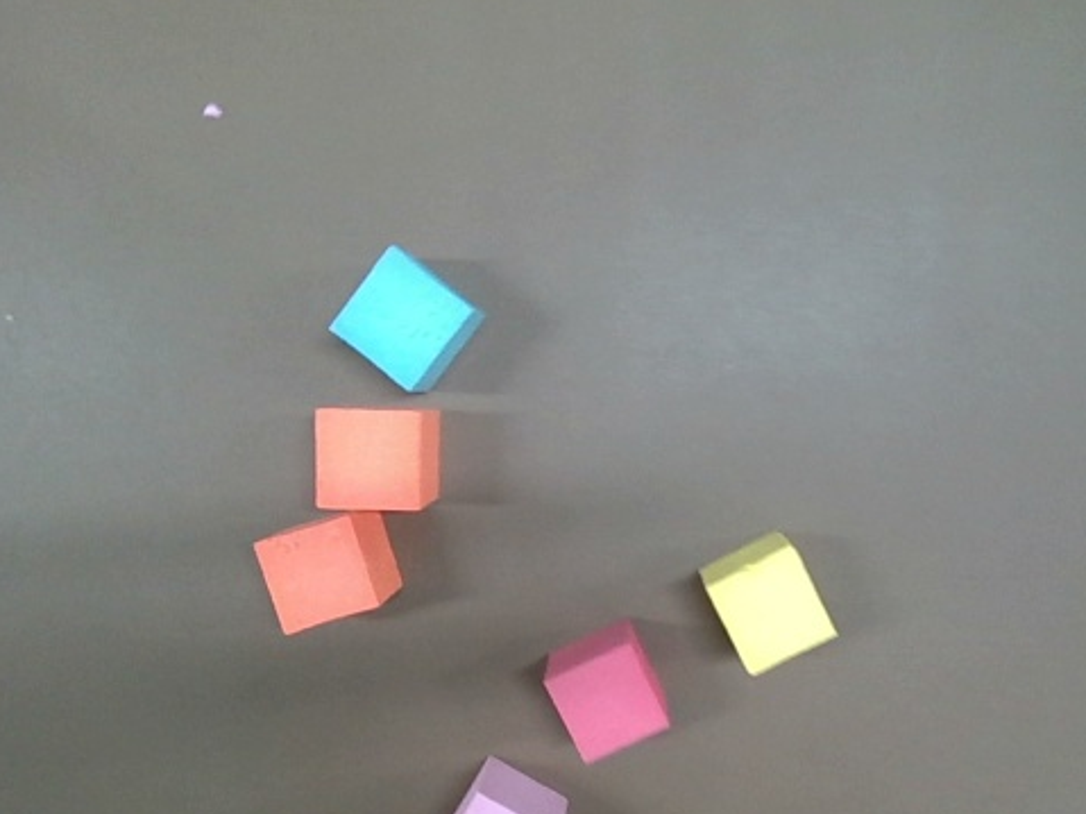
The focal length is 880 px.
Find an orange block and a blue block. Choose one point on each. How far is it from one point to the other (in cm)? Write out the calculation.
Orange block: at (329, 570), depth ≈ 52.3 cm
Blue block: at (406, 320), depth ≈ 50.7 cm
Offset in the image plane ≈ 15.4 cm
Depth offset = 52.3 − 50.7 = 1.6 cm
Total distance = √(offset in the image plane² + depth offset²) = √(15.4² + 1.6²) = 15.5 cm
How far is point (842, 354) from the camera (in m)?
0.569
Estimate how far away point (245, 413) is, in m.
0.571
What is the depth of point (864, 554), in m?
0.589
